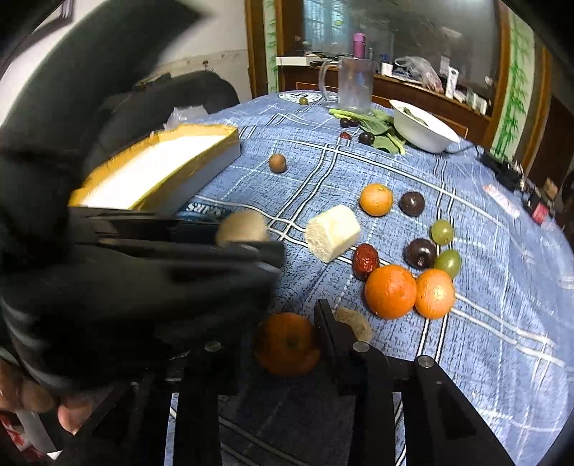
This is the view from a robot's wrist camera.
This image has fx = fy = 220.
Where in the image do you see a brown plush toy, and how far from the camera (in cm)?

Not in view.

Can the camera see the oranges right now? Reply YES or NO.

YES.

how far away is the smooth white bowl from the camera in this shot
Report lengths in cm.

27.2 cm.

